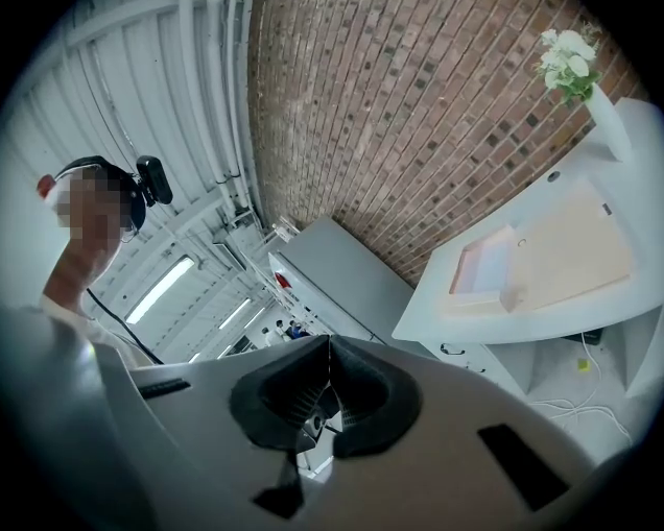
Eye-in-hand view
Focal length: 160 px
Query: need distance the spot at pixel x=214, y=239 to the spot at pixel x=197, y=196
I need it in metres.
Result: Approx. 0.69 meters.
Query: Which is more close to camera, the spot at pixel x=479, y=265 or the spot at pixel x=312, y=252?
Result: The spot at pixel x=479, y=265.
Query: Estimate how far from the lens the spot at pixel x=207, y=287 is. I need it in metres.
Result: Approx. 2.87 meters.
Query: The spot at pixel x=346, y=230 — depth? I need it in metres.
Result: Approx. 1.30 meters.
